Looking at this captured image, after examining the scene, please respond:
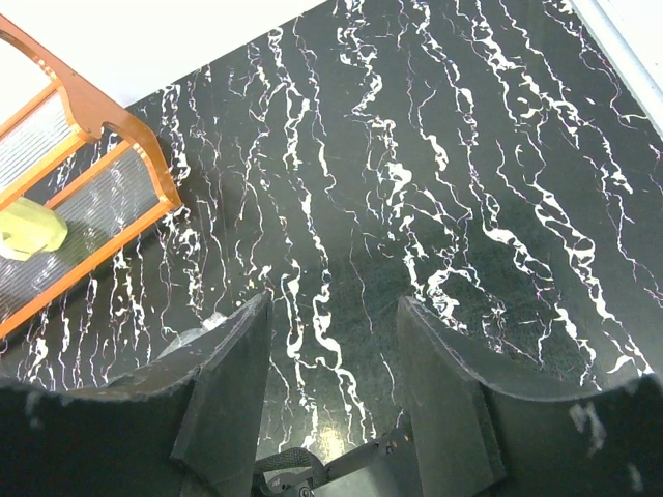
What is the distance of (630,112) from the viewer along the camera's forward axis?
42.3 centimetres

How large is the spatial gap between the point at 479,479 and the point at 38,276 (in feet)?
2.657

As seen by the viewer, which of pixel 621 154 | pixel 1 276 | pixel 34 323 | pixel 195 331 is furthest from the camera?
pixel 1 276

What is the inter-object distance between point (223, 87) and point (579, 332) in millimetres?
616

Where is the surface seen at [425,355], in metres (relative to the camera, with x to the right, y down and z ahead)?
(0.022, 0.026, 0.102)

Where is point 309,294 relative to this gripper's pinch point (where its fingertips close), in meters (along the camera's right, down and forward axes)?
(-0.030, 0.031, 0.343)

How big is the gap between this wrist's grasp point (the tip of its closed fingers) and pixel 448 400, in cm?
7.2

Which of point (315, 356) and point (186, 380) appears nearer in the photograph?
point (186, 380)

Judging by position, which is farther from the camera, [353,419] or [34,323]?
[34,323]

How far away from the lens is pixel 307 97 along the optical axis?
594mm

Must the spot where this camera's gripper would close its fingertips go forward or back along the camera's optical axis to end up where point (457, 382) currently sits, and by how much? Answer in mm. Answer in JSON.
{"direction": "back", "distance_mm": 73}

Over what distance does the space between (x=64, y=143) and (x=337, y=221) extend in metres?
0.353

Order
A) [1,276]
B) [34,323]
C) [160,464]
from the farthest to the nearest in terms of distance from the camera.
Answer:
[1,276] → [34,323] → [160,464]

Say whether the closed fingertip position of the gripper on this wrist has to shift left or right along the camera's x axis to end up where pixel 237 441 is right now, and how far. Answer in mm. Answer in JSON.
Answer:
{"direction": "left", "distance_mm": 23}

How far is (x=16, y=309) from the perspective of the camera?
678mm

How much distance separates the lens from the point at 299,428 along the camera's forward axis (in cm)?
44.5

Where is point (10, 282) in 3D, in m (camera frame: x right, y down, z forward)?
(-0.571, 0.051, 0.705)

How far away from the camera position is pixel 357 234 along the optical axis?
0.494m

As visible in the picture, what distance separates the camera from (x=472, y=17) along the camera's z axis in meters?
0.533

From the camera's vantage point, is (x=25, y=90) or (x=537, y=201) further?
(x=25, y=90)

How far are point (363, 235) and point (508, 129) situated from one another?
0.207m

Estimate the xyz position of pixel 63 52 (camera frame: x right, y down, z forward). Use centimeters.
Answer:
(-42.8, -31.6, 63.1)

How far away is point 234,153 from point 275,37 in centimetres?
21.6

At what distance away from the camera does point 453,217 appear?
457 millimetres

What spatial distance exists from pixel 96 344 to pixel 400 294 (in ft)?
1.486

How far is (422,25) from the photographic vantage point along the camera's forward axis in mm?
560

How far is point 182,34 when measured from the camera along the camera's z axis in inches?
25.56
